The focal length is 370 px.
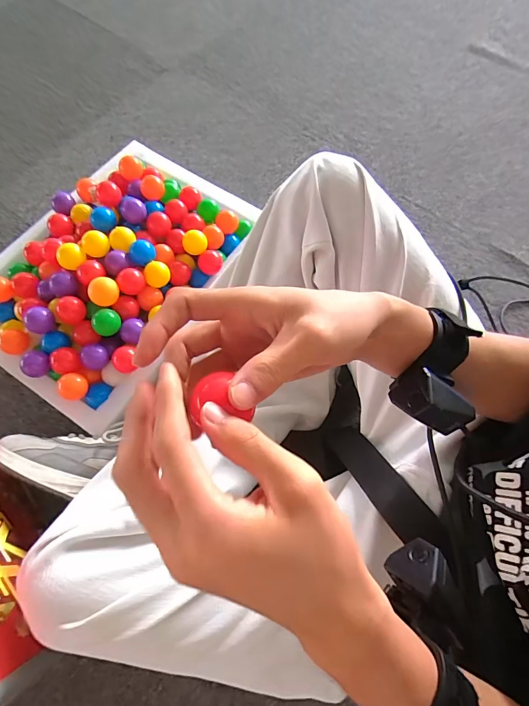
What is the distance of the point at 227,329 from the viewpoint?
227 millimetres

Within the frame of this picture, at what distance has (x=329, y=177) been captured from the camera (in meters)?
0.416

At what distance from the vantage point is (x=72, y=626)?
28.8 cm

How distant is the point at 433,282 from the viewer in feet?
1.362

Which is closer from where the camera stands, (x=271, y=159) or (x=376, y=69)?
(x=271, y=159)

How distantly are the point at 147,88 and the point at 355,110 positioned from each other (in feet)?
1.564

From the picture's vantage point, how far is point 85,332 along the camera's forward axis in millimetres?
510

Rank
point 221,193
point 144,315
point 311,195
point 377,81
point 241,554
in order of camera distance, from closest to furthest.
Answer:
point 241,554 → point 311,195 → point 144,315 → point 221,193 → point 377,81

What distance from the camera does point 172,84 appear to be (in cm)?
85.8

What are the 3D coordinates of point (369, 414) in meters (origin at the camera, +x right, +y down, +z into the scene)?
(0.124, 0.072, 0.432)

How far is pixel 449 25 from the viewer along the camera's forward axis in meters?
0.949

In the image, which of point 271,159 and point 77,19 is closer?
point 271,159

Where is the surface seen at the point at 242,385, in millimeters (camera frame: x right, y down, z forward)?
(-11, 17, 187)

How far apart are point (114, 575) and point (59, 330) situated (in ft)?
1.174

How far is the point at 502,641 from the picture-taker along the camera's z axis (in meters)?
0.269

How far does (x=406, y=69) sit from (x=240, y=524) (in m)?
1.106

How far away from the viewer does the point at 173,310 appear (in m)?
0.207

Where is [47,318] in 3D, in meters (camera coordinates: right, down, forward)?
(-0.297, -0.047, 0.501)

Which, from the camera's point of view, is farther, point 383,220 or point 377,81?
point 377,81

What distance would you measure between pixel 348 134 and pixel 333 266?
0.521 m

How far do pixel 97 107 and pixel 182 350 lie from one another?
863mm

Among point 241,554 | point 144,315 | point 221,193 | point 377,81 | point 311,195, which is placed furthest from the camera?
point 377,81

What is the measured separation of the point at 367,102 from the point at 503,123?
0.304 meters
